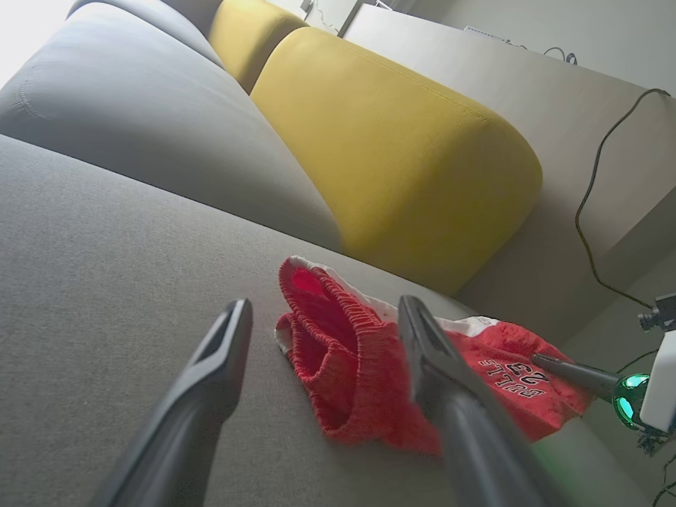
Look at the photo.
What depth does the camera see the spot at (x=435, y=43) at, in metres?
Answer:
The spot at (x=435, y=43) sits about 1.176 metres away.
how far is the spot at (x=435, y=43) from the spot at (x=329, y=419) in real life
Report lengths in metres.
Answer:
1.266 metres or so.
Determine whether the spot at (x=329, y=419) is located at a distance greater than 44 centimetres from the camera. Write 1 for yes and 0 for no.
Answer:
0
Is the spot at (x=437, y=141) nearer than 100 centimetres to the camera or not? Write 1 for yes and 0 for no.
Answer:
1
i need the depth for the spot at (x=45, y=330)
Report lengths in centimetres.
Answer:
Depth: 16.6 centimetres.
